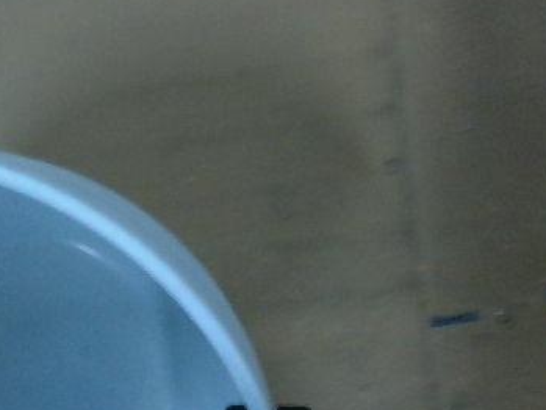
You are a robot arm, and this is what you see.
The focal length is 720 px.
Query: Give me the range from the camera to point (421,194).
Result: 9.6 in
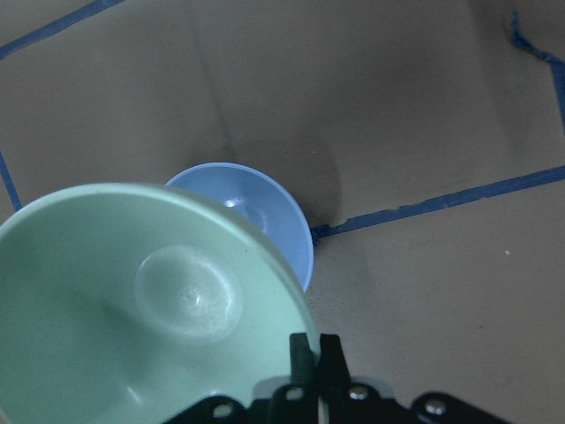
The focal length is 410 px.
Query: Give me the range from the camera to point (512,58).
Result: 11.2 in
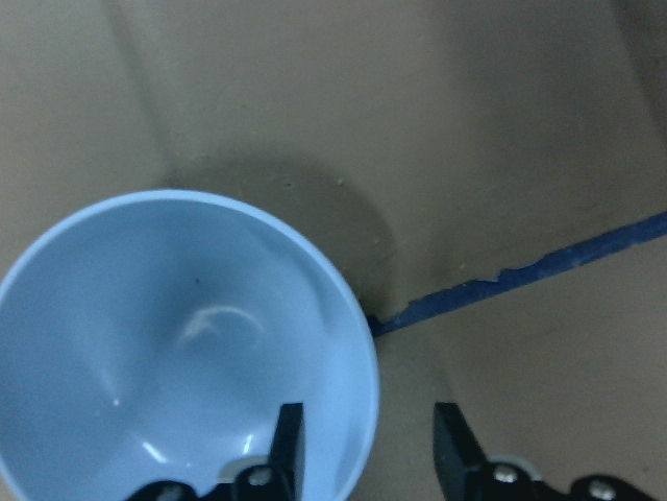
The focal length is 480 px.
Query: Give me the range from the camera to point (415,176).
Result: 8.3 in
